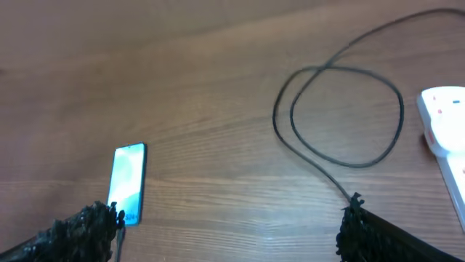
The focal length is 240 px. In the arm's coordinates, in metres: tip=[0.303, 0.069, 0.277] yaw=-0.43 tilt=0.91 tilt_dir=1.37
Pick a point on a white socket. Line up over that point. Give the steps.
White socket: at (444, 116)
Spot straight below the gripper: (285, 236)
Error right in the image: about 0.216 m
Error up in the image: about 0.139 m
Image right, in the arm's axes = (cos(yaw), sin(yaw)) = (cos(-0.43), sin(-0.43)) = (0.909, -0.417)
Image up, in the arm's axes = (-sin(yaw), cos(yaw)) = (0.417, 0.909)
Move = error right * image right + error up * image up = 0.216 * (0.909, -0.417) + 0.139 * (0.417, 0.909) = (0.254, 0.036) m
Target = tip + move = (0.303, 0.069) + (0.254, 0.036) = (0.557, 0.105) m
Length of the move = sqrt(0.254^2 + 0.036^2) = 0.257 m
Already lined up (within 0.02 m)? 0.257 >= 0.02, so no
